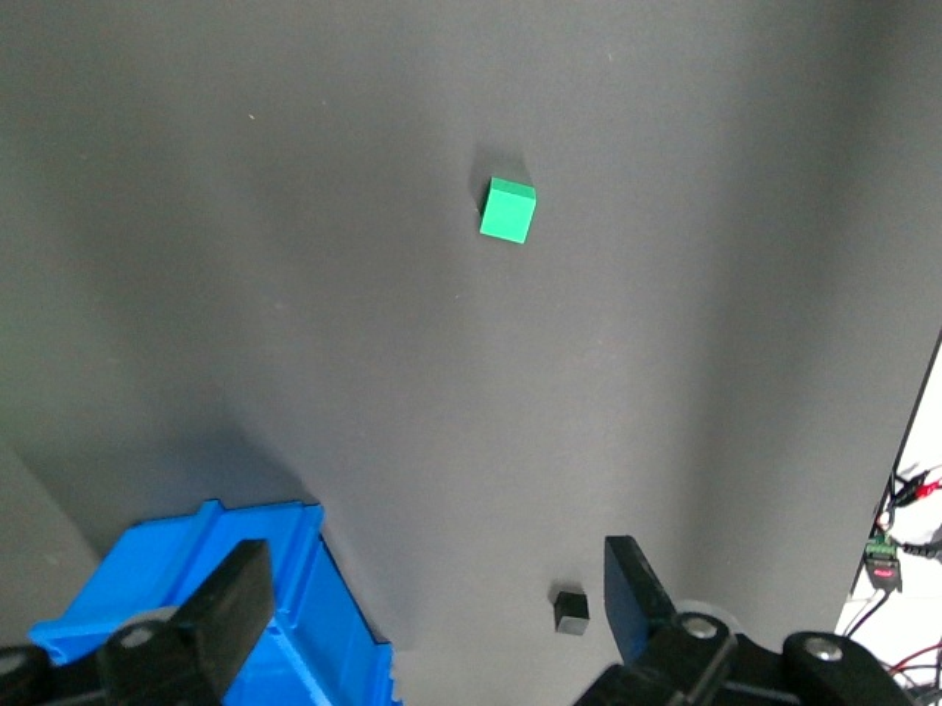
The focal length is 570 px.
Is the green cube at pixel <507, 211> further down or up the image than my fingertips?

In the image, the green cube at pixel <507, 211> appears further up.

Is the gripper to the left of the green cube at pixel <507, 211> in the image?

Yep.

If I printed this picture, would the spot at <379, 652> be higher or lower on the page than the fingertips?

In the picture, the spot at <379, 652> appears lower than the fingertips.

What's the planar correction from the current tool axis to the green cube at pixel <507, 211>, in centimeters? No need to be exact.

To center the green cube at pixel <507, 211> on the tool axis, the gripper moves 3 centimeters right and 15 centimeters up.

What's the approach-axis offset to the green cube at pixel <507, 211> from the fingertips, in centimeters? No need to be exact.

The axial distance from the jaws to the green cube at pixel <507, 211> is 28 centimeters.

